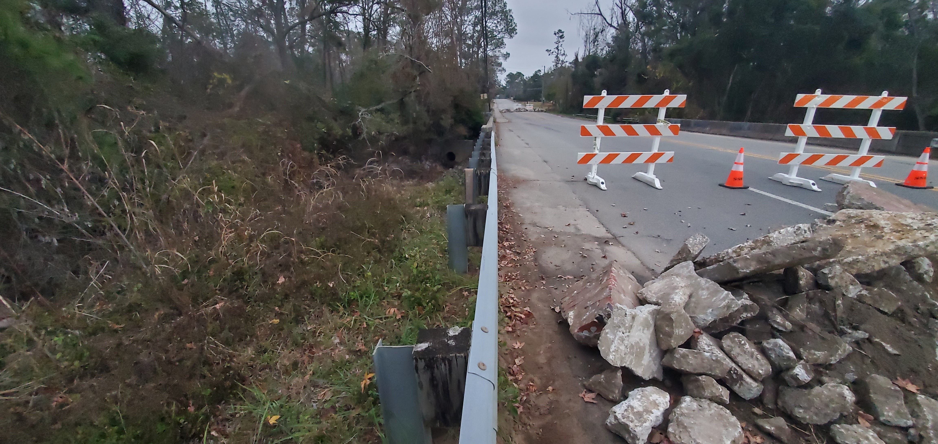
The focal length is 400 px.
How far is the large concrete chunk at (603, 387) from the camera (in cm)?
248.4
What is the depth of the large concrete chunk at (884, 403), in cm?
229.1
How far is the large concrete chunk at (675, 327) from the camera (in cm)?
255.5
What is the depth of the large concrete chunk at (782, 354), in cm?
250.8
